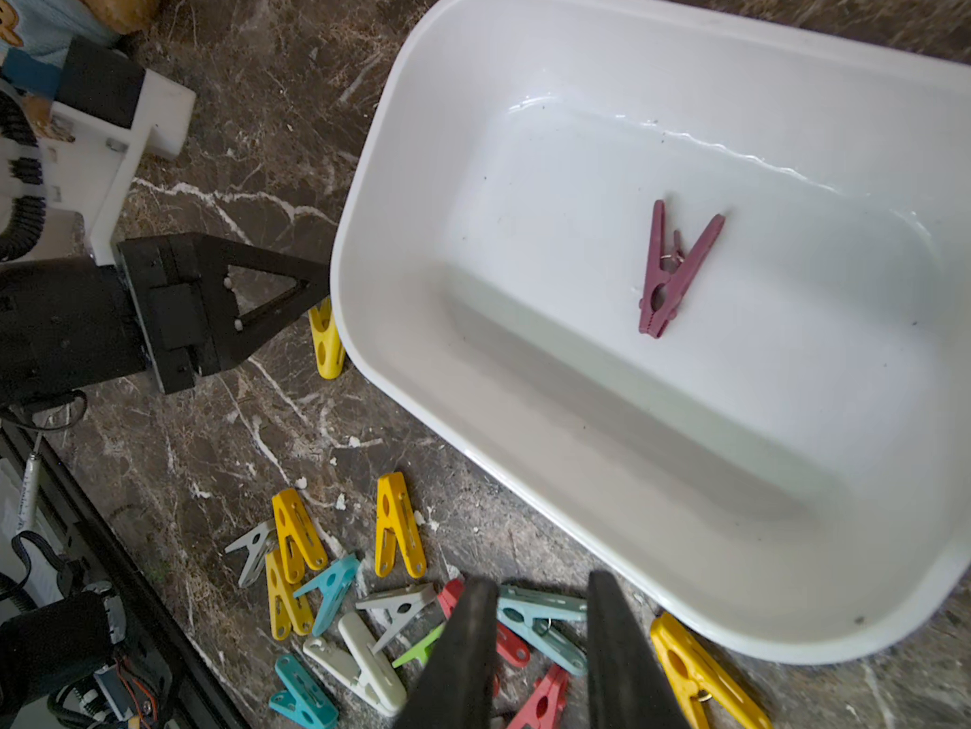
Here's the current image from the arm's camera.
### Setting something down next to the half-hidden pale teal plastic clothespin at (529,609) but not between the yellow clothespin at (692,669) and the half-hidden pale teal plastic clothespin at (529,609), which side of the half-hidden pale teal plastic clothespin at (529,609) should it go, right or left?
left

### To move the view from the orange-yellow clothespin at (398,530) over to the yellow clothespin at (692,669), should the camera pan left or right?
right

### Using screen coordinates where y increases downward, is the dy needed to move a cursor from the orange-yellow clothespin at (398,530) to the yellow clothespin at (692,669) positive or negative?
positive

